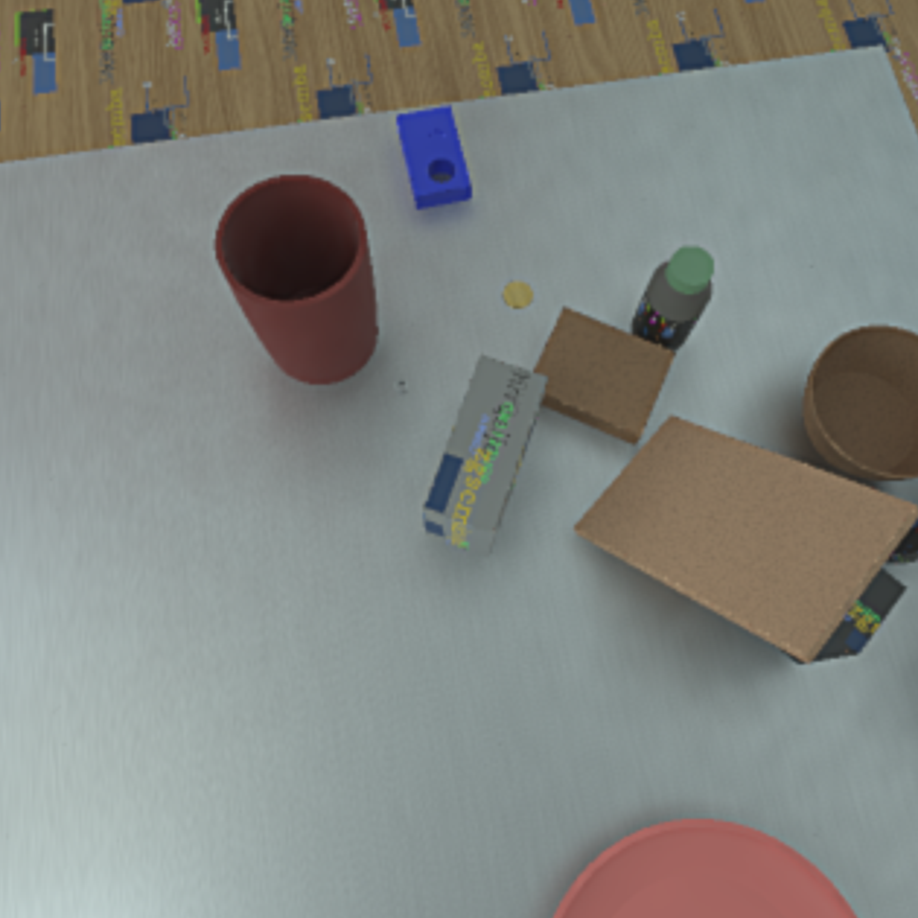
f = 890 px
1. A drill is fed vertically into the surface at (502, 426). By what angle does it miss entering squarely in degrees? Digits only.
0
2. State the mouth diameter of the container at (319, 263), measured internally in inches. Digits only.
3.4
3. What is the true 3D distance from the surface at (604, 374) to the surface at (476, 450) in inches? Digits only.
5.4
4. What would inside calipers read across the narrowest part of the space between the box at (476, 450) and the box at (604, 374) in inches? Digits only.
0.4
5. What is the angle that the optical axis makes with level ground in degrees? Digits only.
74
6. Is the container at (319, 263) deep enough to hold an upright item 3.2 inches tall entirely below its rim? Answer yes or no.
yes
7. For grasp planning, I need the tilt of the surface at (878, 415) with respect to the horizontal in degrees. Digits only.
0
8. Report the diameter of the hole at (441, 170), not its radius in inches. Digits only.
0.9
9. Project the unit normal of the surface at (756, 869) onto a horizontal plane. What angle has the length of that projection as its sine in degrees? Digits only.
20
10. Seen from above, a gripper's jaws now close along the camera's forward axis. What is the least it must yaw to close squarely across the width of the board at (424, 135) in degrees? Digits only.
78
